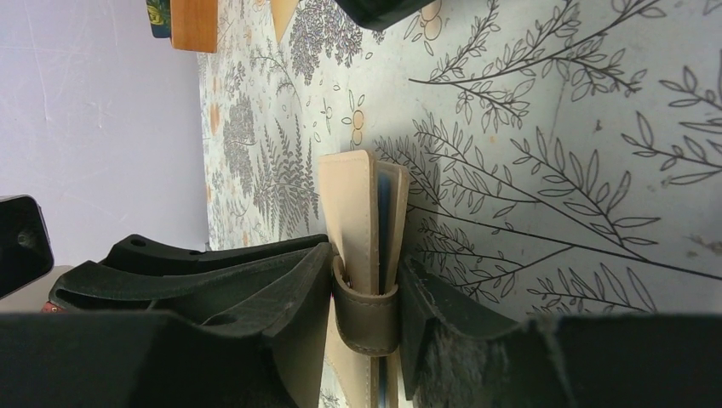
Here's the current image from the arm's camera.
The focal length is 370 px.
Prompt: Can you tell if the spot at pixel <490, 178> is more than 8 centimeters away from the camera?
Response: yep

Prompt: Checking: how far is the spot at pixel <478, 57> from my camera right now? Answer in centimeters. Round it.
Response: 11 centimeters

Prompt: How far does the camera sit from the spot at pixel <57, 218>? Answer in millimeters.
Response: 590 millimeters

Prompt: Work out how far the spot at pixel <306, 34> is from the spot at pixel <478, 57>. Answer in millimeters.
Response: 138 millimeters

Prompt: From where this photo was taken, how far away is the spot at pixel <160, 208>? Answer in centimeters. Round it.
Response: 66 centimeters

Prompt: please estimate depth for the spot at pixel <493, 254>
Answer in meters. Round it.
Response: 0.11 meters

